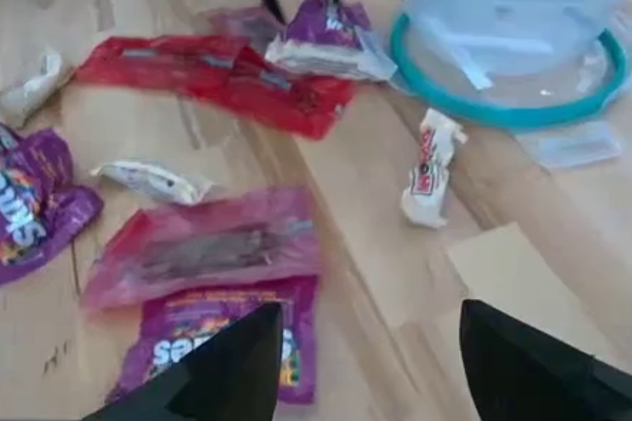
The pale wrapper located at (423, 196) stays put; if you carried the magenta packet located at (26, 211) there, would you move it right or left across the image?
right
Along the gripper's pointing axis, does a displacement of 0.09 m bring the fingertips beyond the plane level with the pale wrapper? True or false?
false
